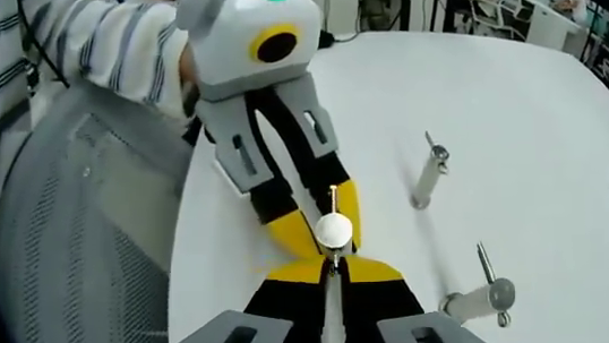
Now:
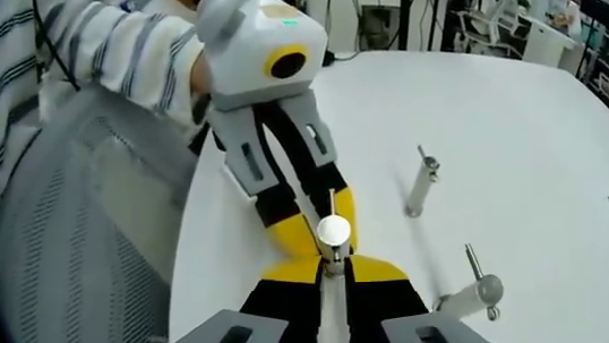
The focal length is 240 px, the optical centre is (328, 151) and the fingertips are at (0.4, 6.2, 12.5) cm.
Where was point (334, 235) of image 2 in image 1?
[334, 236]
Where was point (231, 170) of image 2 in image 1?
[222, 165]
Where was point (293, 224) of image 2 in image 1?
[291, 222]
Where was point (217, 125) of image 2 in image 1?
[205, 116]
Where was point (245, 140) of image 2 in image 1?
[236, 132]
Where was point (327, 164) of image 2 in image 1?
[328, 154]
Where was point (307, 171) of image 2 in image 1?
[306, 162]
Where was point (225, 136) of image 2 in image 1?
[214, 128]
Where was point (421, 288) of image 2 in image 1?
[426, 285]
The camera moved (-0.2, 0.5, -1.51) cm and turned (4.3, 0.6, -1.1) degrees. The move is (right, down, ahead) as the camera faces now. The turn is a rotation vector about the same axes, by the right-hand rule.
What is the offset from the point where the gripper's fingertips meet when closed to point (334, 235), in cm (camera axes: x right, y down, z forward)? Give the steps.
Same point in image 1: (334, 236)
Lens distortion: small
Corrected for the turn = (334, 236) rotated by (-4.3, -0.6, 1.1) degrees = (330, 257)
Disparity in y = 257 - 235 = 22 px
Pixels from centre = 257 - 151 = 106 px
Depth = (focal length · move down - pixels from centre · move ahead) / disparity = (240 · 0.5 - 106 · (-1.51)) / 22 = (120 - (-160.06)) / 22 = 280.06 / 22 = 12.7 cm
Right of the camera ≈ 0.3 cm
Down from the camera ≈ 4.7 cm
From the fingertips = (right, down, depth) - fingertips = (0.3, 4.7, 12.7) - (0.4, 6.2, 12.5) = (-0.1, -1.5, 0.2) cm
Between the fingers? maybe
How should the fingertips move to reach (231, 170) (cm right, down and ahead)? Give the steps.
Same point in image 1: (222, 165)
Lens distortion: too large to triangulate
Depth ≈ 14.2 cm
Right of the camera ≈ -6.1 cm
Down from the camera ≈ 1.2 cm
From the fingertips = (right, down, depth) - fingertips = (-6.1, 1.2, 14.2) - (0.4, 6.2, 12.5) = (-6.5, -5.0, 1.7) cm
Between the fingers? no
